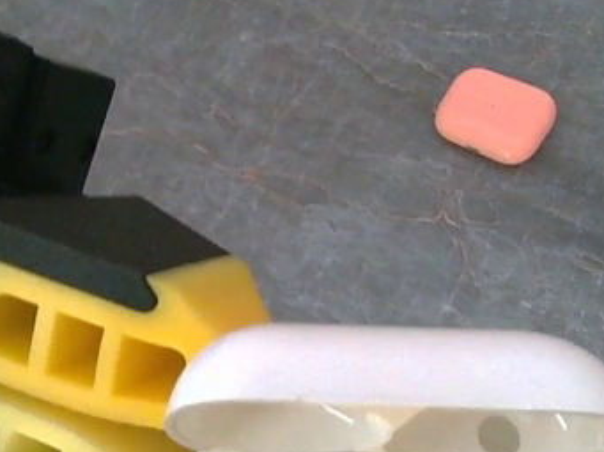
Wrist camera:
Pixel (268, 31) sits 47.9 cm from the camera.
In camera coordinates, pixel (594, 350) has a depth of 34.4 cm.
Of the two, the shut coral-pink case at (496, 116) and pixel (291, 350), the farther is the shut coral-pink case at (496, 116).
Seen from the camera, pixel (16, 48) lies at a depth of 13.3 cm.
